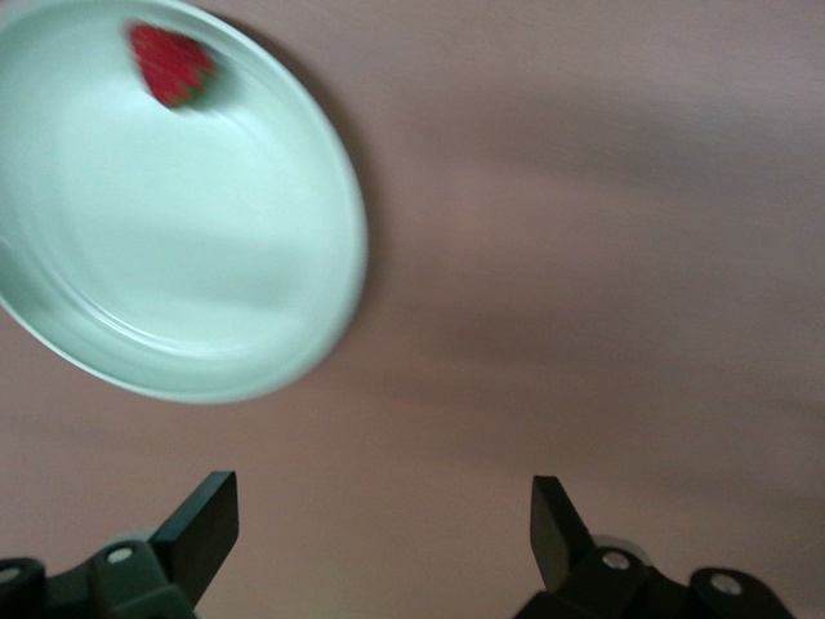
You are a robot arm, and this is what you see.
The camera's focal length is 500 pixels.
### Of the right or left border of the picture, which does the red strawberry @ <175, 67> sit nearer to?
left

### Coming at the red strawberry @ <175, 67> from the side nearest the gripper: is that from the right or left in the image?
right

